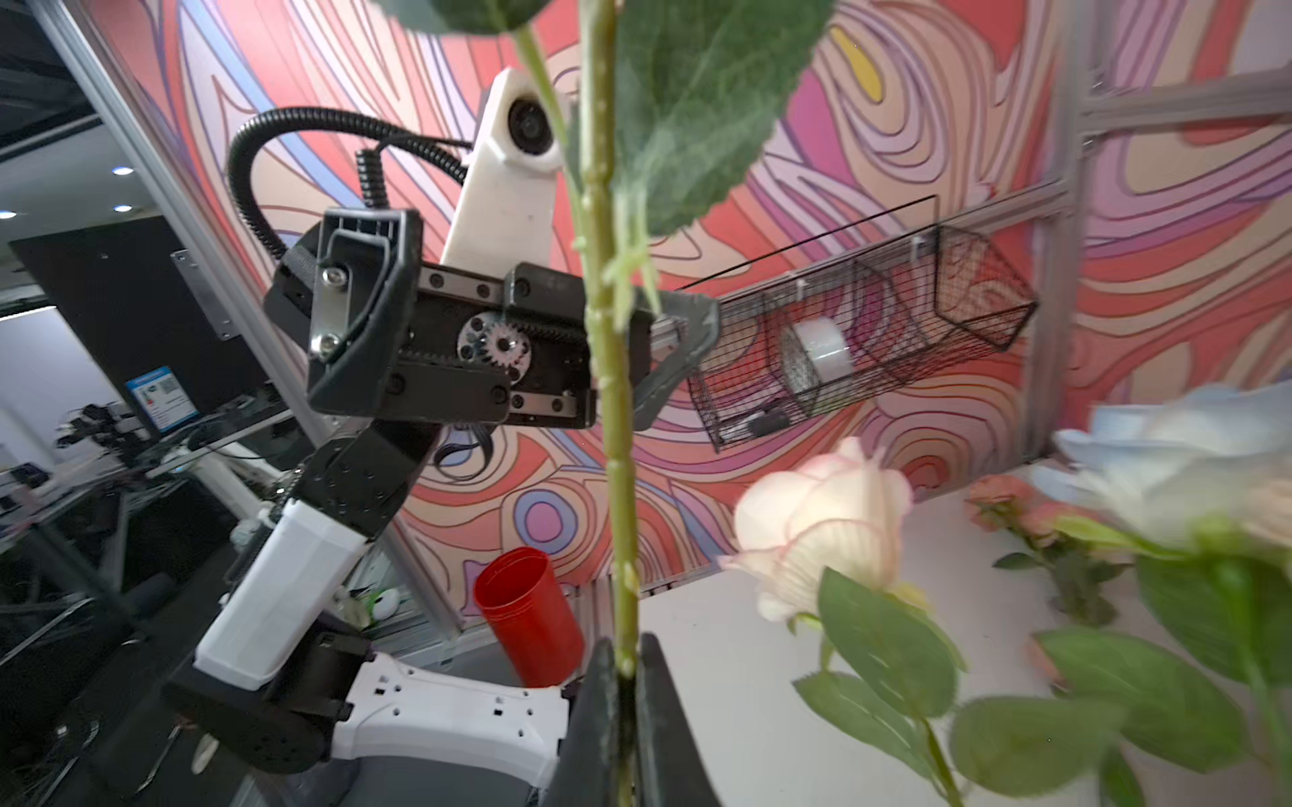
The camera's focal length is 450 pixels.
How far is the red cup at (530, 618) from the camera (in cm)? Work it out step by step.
True size ≈ 9.8 cm
Edges: (495, 634), (566, 603)
Size in the image = √((566 − 495)² + (634 − 603)²) = 77 px
Depth = focal length × true size ÷ size in the image = 450 × 9.8 ÷ 77 = 57.3 cm
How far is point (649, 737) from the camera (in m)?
0.07
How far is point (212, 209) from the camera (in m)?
0.52
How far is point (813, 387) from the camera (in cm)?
49.5
